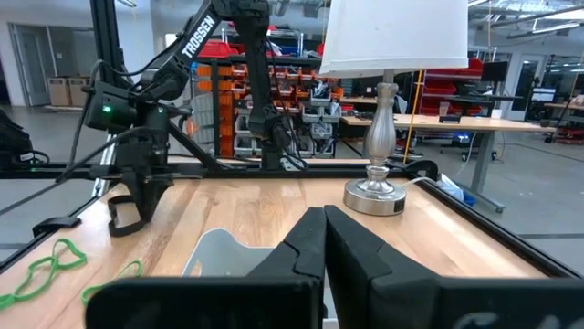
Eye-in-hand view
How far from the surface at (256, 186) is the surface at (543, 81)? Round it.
roughly 605 centimeters
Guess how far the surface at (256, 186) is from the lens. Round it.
roughly 68 centimeters
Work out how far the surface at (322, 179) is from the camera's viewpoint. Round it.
roughly 74 centimeters
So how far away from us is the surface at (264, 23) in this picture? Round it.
roughly 61 centimeters
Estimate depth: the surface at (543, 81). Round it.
roughly 480 centimeters
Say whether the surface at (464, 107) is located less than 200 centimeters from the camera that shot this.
nope
